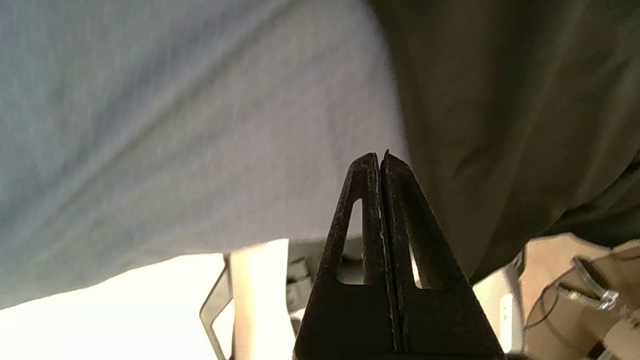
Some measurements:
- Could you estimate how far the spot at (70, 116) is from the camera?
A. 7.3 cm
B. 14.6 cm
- B. 14.6 cm
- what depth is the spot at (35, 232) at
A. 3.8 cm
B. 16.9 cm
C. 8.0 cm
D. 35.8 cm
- B. 16.9 cm
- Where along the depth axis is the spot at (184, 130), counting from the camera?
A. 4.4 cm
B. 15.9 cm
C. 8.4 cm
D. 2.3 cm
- B. 15.9 cm
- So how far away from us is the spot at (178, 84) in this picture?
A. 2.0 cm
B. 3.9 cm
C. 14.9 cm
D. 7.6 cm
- C. 14.9 cm
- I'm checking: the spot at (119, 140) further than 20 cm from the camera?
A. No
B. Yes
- A. No
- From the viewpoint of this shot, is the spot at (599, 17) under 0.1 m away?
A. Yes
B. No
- B. No
